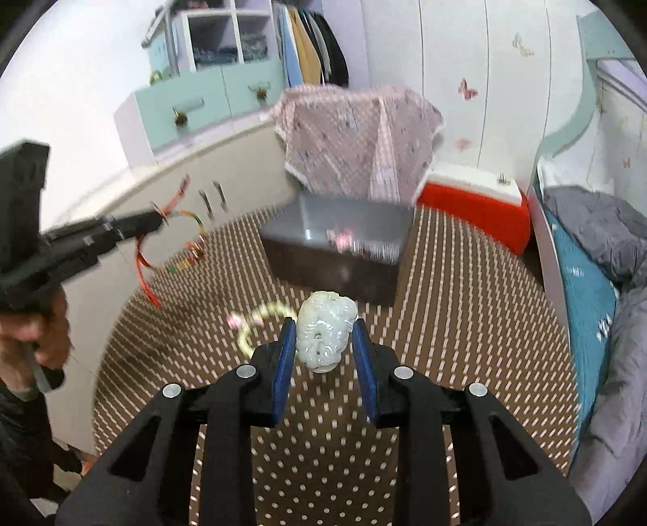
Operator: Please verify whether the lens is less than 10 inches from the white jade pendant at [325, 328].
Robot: Yes
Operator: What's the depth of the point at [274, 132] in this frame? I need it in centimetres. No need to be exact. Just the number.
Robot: 96
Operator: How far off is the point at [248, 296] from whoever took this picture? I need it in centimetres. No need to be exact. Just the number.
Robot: 28
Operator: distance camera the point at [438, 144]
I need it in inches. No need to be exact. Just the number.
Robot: 52
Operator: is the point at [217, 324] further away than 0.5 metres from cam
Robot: No
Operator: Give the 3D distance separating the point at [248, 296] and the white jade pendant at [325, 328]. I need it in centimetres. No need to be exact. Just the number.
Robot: 18
